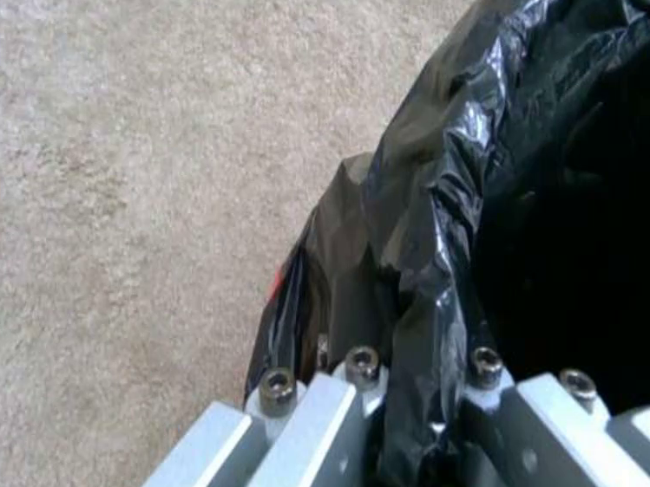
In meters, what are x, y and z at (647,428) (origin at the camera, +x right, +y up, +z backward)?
(0.057, -0.025, -0.070)

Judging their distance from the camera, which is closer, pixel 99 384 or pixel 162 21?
pixel 99 384

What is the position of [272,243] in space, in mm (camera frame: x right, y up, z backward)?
(-36, 0, -303)

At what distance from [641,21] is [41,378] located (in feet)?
1.033

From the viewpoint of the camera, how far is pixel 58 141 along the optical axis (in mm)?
273

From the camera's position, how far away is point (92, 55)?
28.5 centimetres

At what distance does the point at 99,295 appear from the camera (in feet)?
0.882

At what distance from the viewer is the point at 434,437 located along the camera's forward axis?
8.3cm

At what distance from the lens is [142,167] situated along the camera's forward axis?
0.936 feet

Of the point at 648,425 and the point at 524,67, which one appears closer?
the point at 648,425

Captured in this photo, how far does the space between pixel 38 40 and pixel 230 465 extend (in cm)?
28.6

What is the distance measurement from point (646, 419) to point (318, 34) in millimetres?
305

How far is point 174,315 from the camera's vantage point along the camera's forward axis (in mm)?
279

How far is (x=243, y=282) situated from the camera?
29.4 cm

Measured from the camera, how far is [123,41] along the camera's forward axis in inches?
11.46

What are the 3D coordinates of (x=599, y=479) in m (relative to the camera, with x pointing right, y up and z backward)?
(0.042, -0.027, -0.061)

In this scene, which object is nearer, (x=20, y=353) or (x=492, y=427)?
(x=492, y=427)

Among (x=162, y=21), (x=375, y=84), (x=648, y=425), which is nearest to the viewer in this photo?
(x=648, y=425)

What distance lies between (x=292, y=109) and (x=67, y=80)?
0.142 metres

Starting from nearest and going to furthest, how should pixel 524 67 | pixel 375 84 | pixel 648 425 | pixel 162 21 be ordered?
pixel 648 425
pixel 524 67
pixel 162 21
pixel 375 84

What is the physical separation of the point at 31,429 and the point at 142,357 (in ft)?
0.208

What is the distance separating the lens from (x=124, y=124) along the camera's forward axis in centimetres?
28.5

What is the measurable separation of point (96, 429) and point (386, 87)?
27.1cm
